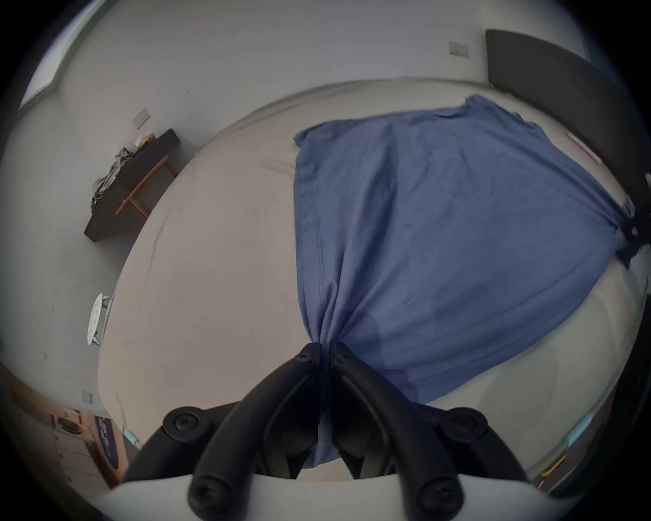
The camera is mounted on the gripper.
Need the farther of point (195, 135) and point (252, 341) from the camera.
Point (195, 135).
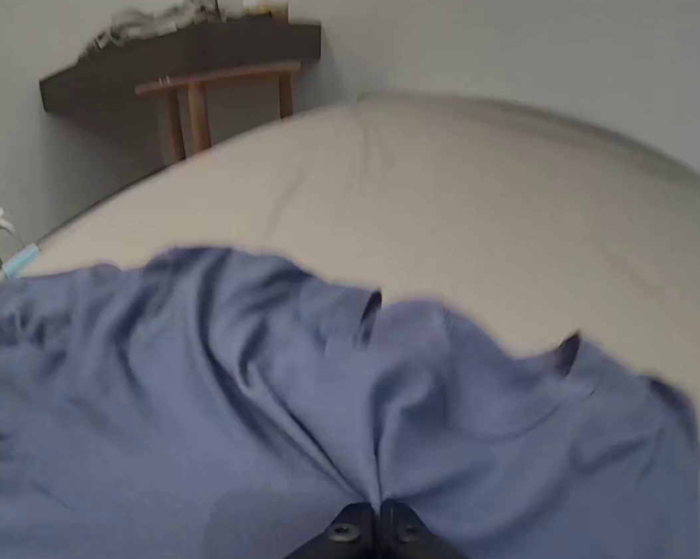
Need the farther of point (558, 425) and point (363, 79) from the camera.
Point (363, 79).
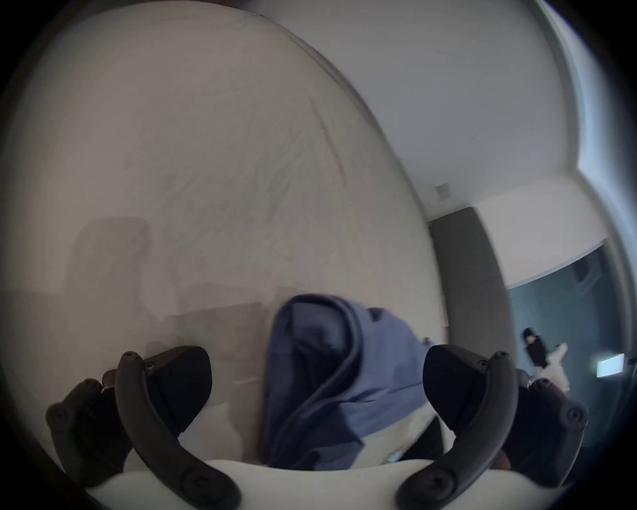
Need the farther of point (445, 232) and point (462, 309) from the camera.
Point (445, 232).
